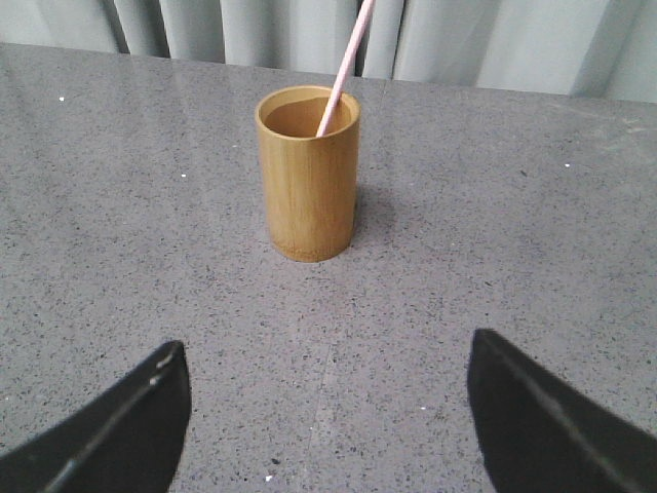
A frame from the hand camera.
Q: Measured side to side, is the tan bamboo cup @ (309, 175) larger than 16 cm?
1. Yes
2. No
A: 2. No
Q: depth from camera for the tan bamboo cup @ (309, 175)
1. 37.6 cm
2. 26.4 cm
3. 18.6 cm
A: 1. 37.6 cm
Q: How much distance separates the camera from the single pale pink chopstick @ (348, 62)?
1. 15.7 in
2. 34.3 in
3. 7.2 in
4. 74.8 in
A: 1. 15.7 in
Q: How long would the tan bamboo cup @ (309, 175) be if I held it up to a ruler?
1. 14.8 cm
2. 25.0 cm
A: 1. 14.8 cm
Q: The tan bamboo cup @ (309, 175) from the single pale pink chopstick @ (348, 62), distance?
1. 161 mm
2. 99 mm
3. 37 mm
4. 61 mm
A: 2. 99 mm
